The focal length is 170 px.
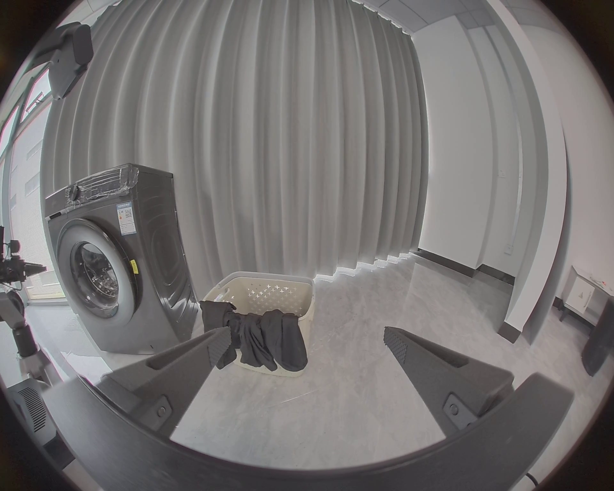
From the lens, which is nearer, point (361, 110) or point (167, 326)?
point (167, 326)

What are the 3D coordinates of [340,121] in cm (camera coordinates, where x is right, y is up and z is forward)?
(22.5, 85.7, 97.4)

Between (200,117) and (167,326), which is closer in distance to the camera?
(167,326)

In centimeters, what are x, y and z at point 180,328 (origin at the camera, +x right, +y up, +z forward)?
(-59.8, -39.3, 61.5)

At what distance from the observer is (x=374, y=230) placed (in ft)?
4.593

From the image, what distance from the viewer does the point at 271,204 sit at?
40.74 inches

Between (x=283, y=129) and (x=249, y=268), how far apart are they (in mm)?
924

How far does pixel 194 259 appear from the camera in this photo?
0.897 meters

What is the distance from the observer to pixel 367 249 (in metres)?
1.458

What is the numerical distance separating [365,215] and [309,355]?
1.125 m

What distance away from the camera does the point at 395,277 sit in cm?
133.1

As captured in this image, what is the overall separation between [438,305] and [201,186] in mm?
1705

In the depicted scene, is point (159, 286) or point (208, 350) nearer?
point (208, 350)

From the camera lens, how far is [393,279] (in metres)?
1.301

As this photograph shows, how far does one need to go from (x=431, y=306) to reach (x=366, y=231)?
79.0 centimetres

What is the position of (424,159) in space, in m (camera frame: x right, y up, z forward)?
(1.275, 0.943, 1.456)

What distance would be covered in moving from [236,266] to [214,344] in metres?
1.088

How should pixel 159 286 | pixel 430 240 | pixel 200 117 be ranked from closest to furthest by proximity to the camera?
pixel 159 286, pixel 200 117, pixel 430 240

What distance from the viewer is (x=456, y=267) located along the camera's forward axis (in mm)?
1363

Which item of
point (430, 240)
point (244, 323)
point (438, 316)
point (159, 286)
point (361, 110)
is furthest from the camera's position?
point (430, 240)

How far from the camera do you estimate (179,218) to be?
777 millimetres

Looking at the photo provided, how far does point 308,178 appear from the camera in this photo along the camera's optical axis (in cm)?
104.5

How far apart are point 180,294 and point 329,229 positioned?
3.397ft
